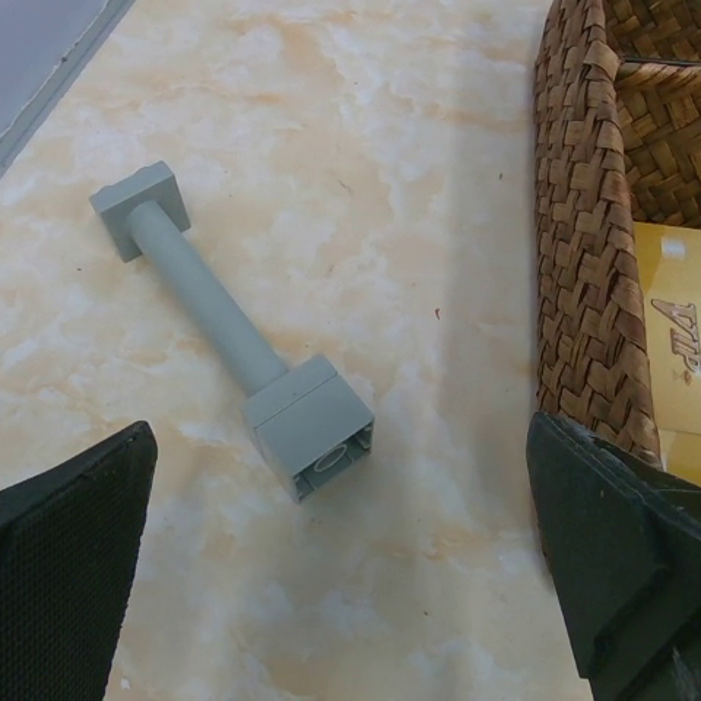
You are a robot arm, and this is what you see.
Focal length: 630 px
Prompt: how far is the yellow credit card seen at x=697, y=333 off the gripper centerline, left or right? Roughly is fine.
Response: right: 5 in

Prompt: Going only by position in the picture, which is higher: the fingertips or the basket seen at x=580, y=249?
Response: the basket seen at x=580, y=249

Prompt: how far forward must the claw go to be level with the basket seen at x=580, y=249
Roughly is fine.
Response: approximately 3 in

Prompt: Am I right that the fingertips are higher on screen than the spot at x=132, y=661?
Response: yes

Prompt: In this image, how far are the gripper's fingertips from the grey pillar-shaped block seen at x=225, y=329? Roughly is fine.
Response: approximately 3 in

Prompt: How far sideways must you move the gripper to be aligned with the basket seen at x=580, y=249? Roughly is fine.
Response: right: 3 in

